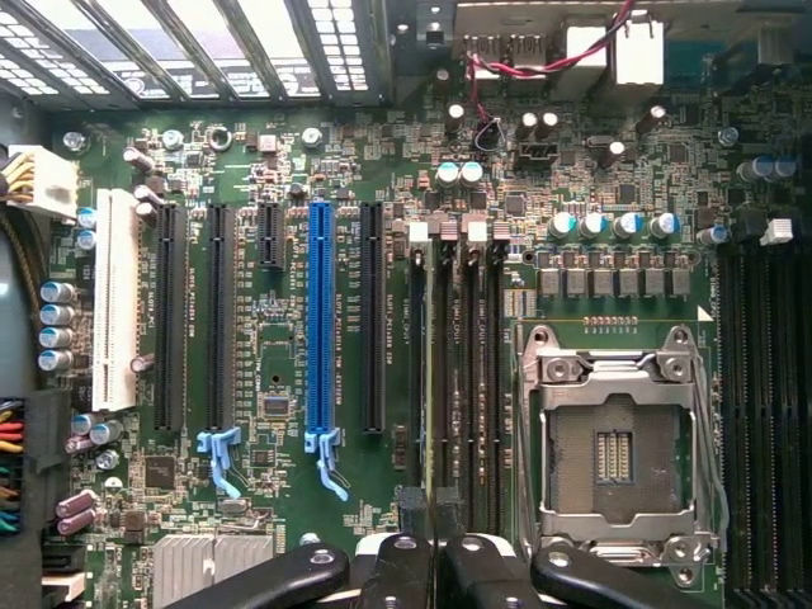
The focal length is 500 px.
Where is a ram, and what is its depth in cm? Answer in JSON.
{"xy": [428, 379], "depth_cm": 19.8}
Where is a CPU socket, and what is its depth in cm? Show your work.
Pixel: (614, 445)
Opposite edges: (516, 455), (715, 457)
Span in pixels = √((715 − 516)² + (457 − 455)²) = 199 px
Actual span ≈ 7.9 cm
Depth = focal length × actual span ÷ span in pixels = 500 × 7.9 ÷ 199 = 19.8 cm
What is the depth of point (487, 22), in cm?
18.3
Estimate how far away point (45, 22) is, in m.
0.153
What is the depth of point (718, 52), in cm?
19.9
